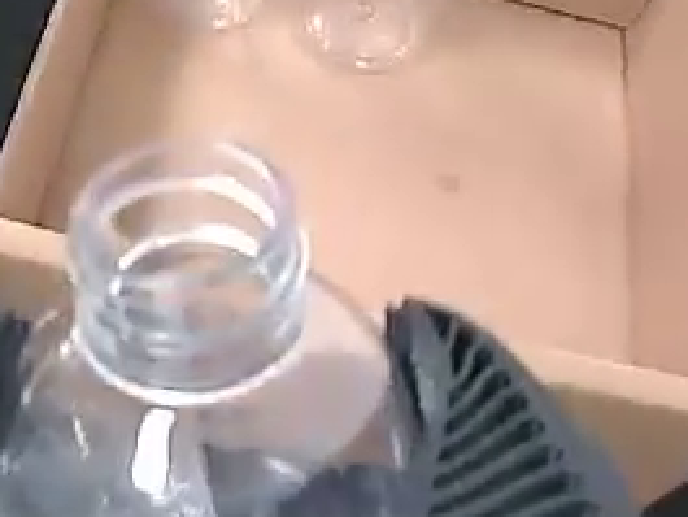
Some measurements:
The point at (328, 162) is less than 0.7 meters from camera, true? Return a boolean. True
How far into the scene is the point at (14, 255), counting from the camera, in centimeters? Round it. About 24 centimeters.
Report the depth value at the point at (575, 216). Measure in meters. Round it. That's 0.35 meters.
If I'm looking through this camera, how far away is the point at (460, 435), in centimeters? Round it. The camera is 11 centimeters from the point at (460, 435).
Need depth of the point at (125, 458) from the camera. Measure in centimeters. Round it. I'd say 11 centimeters.
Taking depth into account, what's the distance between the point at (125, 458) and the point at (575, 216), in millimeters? The distance is about 256 millimeters.
